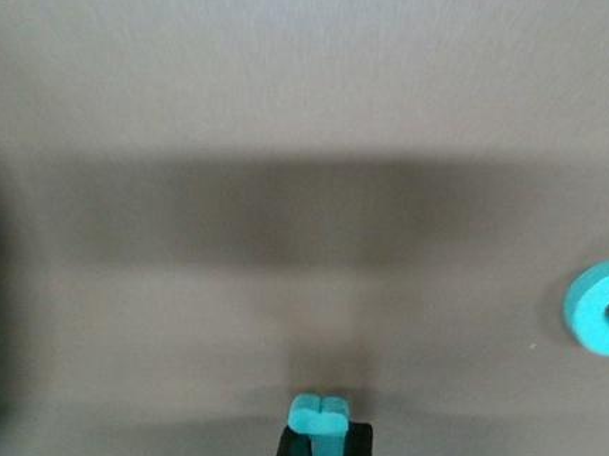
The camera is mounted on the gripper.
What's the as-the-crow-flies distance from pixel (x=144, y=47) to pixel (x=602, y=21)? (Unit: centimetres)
10.9 centimeters

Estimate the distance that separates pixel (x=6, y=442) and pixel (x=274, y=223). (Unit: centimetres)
10.4 centimeters

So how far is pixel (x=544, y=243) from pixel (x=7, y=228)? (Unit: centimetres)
14.1 centimeters

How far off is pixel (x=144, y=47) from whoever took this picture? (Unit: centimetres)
13.5 centimeters

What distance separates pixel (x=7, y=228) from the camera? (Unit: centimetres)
14.9 centimeters

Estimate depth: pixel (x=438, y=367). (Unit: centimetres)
15.3 centimeters

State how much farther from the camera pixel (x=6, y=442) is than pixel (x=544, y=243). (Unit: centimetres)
2.4 centimeters

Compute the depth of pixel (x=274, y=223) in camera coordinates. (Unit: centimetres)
14.5 centimeters

